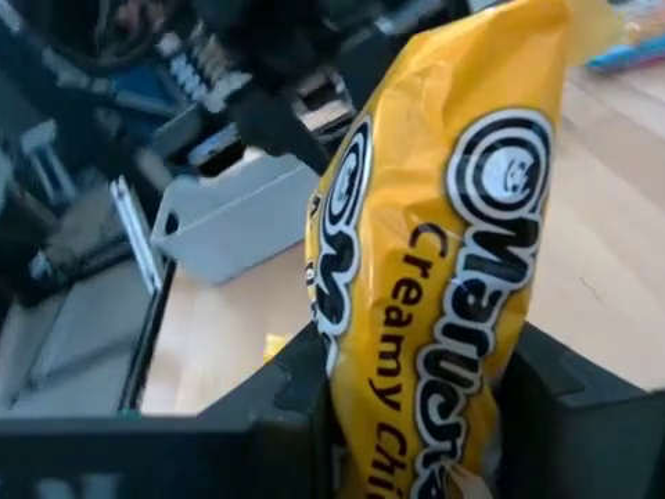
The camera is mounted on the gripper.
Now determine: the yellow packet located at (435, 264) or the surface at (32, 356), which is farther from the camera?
The surface at (32, 356).
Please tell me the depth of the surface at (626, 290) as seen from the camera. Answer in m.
0.28 m.
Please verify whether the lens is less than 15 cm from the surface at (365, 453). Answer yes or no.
Yes.
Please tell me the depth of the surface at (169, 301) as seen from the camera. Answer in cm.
54 cm.
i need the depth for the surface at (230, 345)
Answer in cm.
43 cm.
